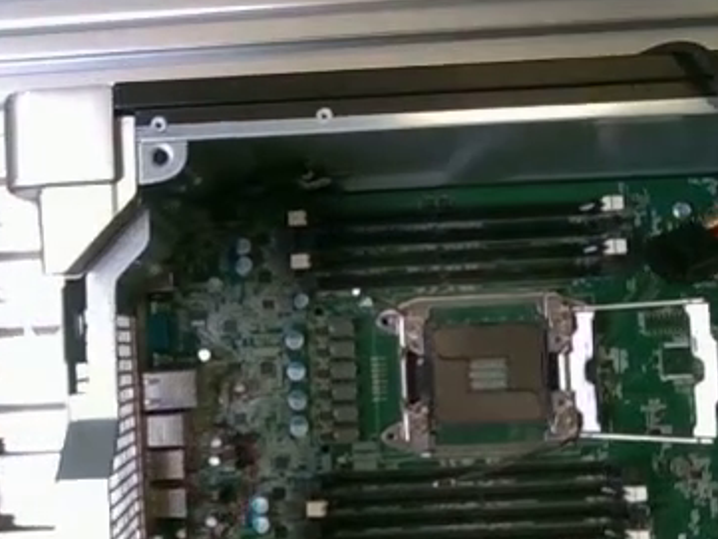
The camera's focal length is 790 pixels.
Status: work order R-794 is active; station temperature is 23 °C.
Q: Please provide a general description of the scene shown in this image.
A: The image shows the interior of an open computer chassis containing a green circuit board. A processor socket with its metal retention frame swung open lies right of centre, with rows of long, dark memory slots above and below it. Metal connector housings line the left side of the board, and pale metallic surfaces border the chassis at the left and top.
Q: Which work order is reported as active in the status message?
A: The active work order is R-794.
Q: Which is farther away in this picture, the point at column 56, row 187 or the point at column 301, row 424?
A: point at column 301, row 424
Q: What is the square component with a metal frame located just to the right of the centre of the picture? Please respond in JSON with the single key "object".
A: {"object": "processor socket"}
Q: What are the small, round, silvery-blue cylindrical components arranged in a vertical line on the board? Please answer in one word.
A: Capacitors
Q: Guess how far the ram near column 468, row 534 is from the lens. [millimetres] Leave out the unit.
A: 377
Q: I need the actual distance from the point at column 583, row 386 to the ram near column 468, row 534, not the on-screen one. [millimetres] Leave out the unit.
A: 89
